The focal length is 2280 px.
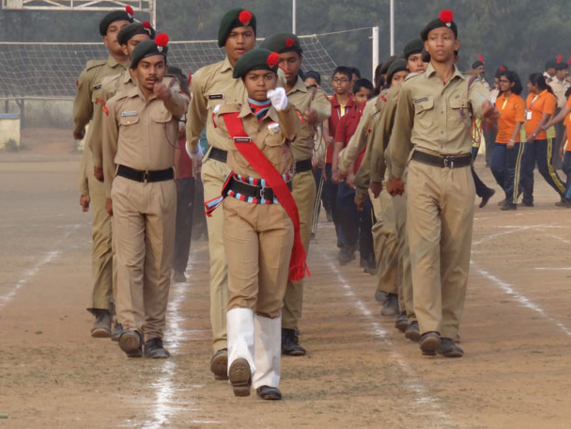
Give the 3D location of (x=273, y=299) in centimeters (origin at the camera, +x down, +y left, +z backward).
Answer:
(43, 6, -1163)

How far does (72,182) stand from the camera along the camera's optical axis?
1815 inches

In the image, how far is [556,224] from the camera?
2883 cm

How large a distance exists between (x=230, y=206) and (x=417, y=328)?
3386 millimetres

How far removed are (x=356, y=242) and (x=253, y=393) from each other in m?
10.9

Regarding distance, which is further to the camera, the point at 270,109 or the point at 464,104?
the point at 464,104

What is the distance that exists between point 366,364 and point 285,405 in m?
2.17

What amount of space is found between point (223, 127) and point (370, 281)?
8.07m

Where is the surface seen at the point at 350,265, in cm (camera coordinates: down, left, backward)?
(50, -64, -2239)

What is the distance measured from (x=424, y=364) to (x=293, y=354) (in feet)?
3.15

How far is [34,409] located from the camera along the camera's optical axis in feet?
37.0

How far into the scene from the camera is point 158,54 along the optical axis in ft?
44.5

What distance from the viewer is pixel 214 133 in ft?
41.6

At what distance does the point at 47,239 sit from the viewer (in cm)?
2644

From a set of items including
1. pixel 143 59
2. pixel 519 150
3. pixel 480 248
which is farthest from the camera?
pixel 519 150

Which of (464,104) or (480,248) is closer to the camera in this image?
(464,104)

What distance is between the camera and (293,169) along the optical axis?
11817 millimetres

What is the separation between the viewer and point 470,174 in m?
14.0

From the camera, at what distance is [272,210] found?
1156 centimetres

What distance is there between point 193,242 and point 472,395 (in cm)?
1453

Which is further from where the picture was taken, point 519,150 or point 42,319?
point 519,150

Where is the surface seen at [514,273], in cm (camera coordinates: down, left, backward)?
(54, -210, -2099)

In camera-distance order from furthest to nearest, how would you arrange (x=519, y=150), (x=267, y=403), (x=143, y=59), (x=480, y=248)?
(x=519, y=150) → (x=480, y=248) → (x=143, y=59) → (x=267, y=403)
